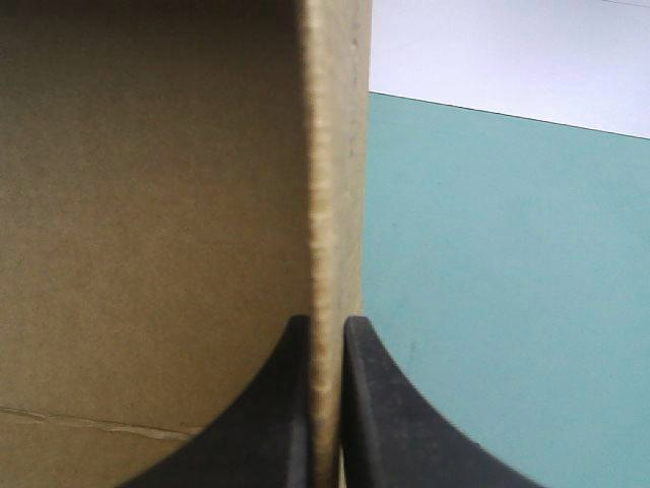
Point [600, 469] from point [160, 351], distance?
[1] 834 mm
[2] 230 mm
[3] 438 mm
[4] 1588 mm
3
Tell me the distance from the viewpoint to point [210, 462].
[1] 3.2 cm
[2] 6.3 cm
2
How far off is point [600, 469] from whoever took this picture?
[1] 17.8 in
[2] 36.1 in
1
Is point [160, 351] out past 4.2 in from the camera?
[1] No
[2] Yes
2
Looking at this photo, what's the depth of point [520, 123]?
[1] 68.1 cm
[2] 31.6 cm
1
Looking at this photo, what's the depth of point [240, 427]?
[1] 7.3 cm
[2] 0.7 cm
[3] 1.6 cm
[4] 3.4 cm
1
